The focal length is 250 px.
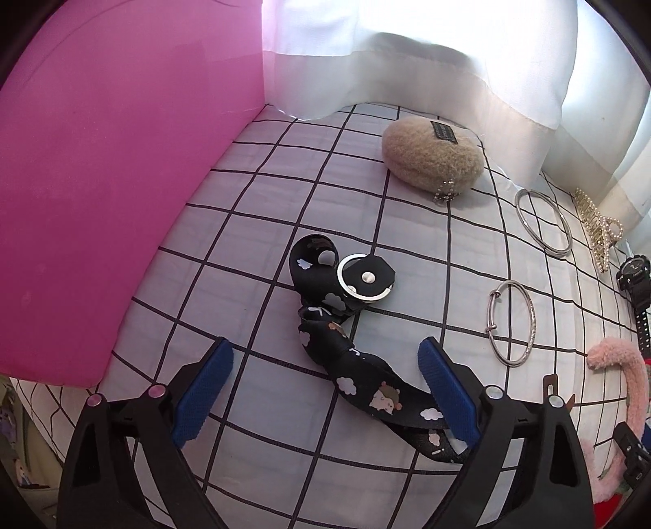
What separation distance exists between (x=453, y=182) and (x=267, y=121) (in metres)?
0.18

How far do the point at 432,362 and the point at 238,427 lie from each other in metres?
0.10

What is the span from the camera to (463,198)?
16.2 centimetres

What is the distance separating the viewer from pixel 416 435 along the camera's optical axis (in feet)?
0.30

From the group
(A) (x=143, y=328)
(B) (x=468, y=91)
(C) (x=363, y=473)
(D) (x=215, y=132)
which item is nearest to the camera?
(C) (x=363, y=473)

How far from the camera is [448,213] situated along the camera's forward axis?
155 millimetres

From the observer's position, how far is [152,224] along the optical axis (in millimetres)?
126

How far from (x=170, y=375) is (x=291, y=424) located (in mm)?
69

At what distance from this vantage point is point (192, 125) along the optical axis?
126 mm

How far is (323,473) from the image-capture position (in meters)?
0.09

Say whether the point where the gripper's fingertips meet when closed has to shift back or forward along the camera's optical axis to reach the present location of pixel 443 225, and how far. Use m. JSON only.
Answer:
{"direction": "forward", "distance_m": 0.020}

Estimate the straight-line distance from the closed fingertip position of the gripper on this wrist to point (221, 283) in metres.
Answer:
0.07

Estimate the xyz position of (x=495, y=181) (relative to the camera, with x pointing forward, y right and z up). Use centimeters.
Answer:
(17.5, 15.3, 8.2)

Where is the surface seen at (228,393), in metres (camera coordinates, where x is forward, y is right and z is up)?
(0.105, -0.048, -0.060)

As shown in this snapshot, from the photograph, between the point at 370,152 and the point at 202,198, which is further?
the point at 370,152

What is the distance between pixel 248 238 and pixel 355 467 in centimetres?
13.9

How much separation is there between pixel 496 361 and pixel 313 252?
120 millimetres

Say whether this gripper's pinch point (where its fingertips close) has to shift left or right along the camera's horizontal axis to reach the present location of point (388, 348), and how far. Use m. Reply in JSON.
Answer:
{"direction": "right", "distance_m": 0.031}

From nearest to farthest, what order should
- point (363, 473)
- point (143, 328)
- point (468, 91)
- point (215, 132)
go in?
point (363, 473) → point (143, 328) → point (215, 132) → point (468, 91)

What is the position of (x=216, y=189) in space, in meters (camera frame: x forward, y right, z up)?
(0.166, -0.081, 0.062)

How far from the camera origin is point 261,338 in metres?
0.12

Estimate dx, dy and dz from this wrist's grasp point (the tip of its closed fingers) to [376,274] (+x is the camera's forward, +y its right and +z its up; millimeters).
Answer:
(0, 27, 34)

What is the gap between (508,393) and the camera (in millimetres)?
101

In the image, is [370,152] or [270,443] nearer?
[270,443]

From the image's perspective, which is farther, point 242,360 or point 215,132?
point 215,132

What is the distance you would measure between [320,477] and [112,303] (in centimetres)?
14.4

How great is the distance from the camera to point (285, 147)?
0.615 ft
